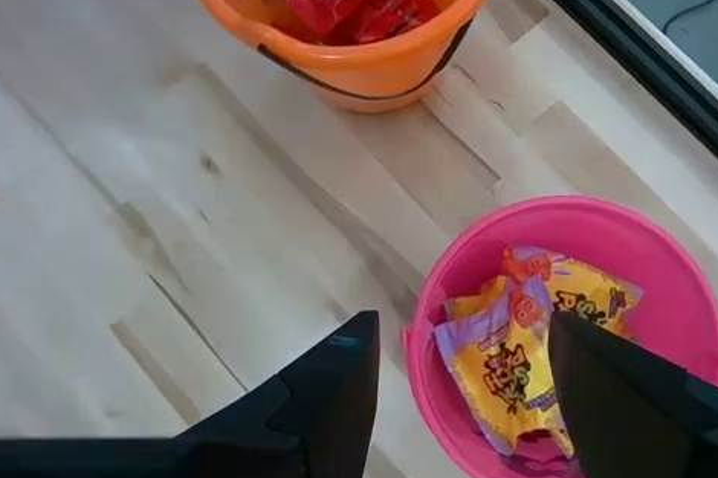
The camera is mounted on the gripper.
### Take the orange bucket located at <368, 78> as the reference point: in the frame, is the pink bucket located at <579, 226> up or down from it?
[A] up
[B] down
B

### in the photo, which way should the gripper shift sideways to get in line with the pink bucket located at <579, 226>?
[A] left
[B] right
B

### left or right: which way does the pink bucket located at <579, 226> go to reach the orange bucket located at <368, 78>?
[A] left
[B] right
A

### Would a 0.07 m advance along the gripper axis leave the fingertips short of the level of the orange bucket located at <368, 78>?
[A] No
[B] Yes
B

